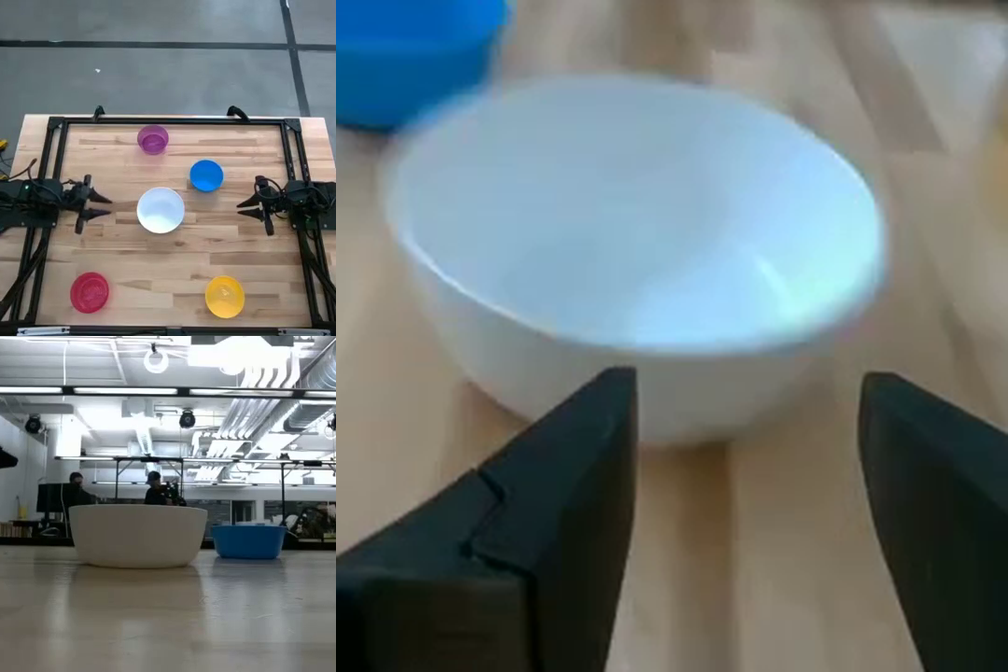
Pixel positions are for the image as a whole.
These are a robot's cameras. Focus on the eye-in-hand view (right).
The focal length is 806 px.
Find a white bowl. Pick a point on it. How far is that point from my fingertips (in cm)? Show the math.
Where the fingertips would meet: pixel (757, 420), depth ≈ 11.0 cm
White bowl: pixel (639, 249), depth ≈ 32.6 cm
Forward = object depth - fingertip depth = 32.6 - 11.0 = 21.6 cm
Right of the fingertips ≈ -2.7 cm
Down from the fingertips ≈ -3.2 cm
Distance = √(forward² + right² + down²) = √(21.6² + (-2.7)² + (-3.2)²) = 22.0 cm
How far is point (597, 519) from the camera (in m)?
0.077
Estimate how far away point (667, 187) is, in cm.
33.1
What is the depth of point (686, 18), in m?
0.575
